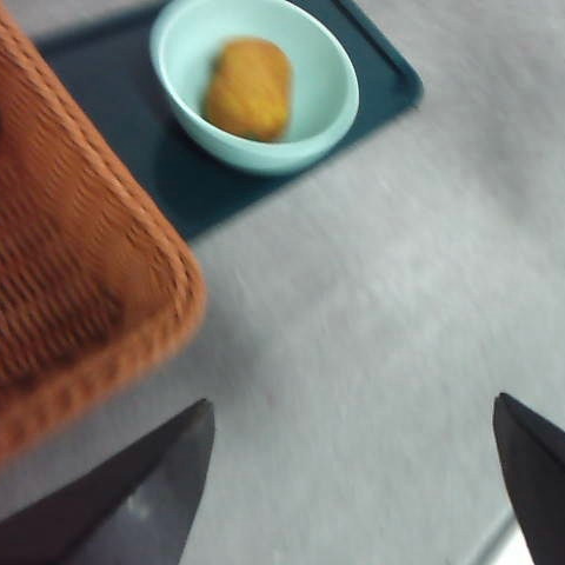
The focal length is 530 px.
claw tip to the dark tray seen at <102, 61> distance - 13.1 in
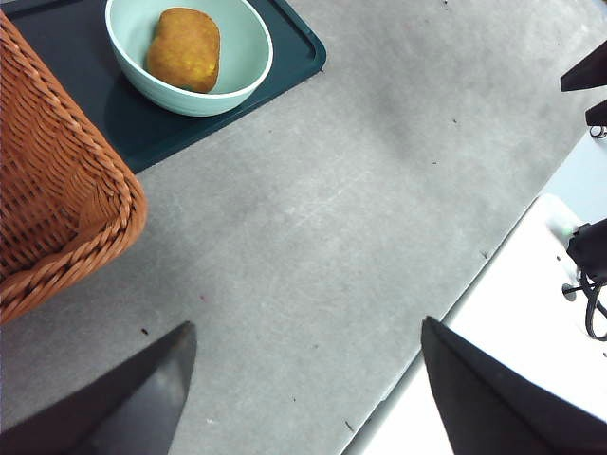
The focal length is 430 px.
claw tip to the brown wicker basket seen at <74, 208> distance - 8.7 in
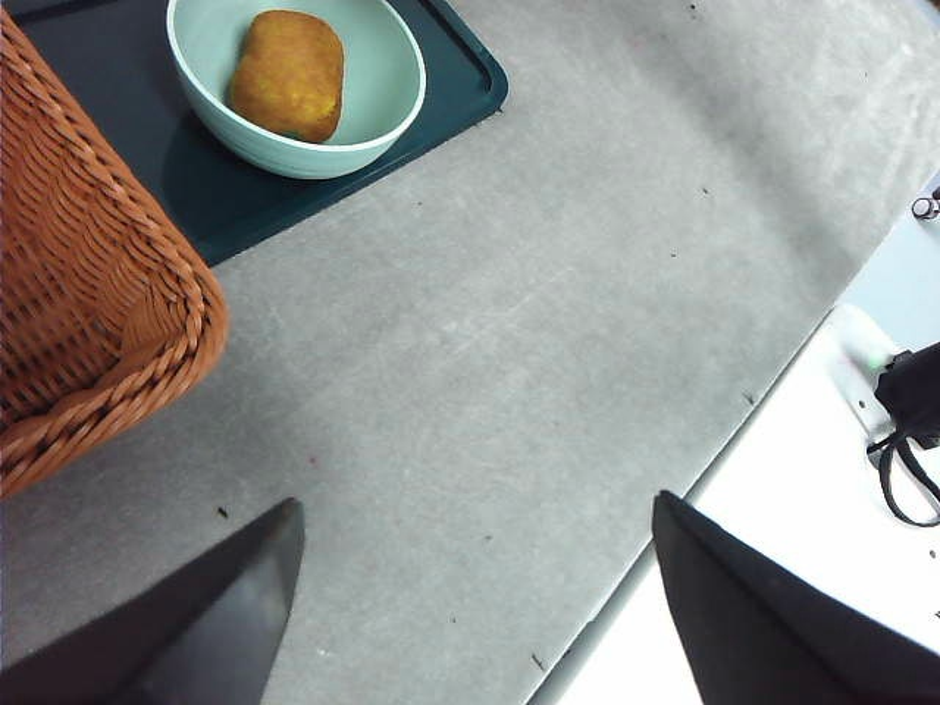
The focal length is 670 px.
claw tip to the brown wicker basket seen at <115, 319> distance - 8.7 in
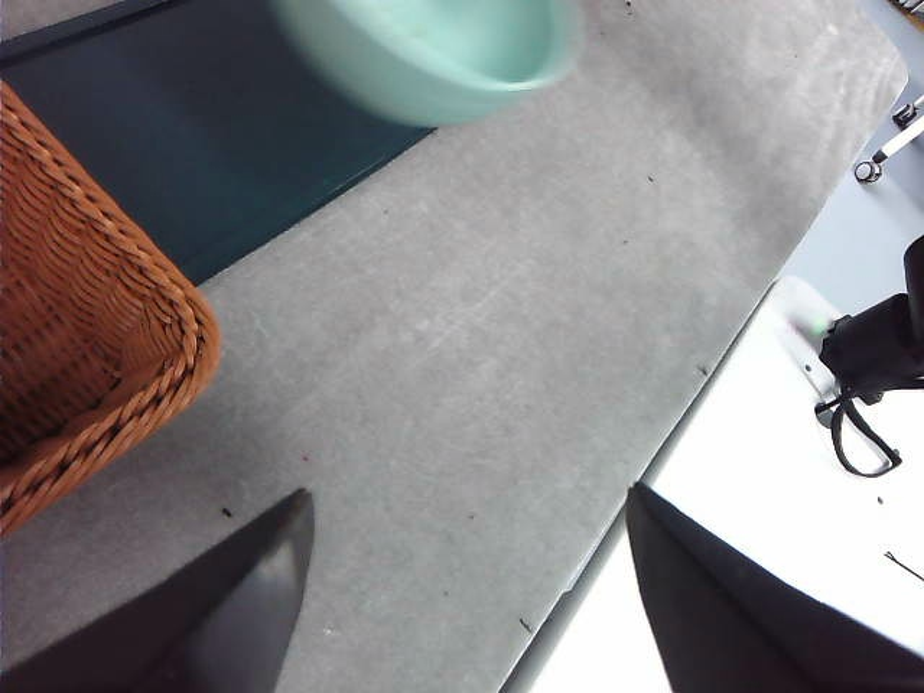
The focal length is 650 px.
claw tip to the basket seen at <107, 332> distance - 9.4 in
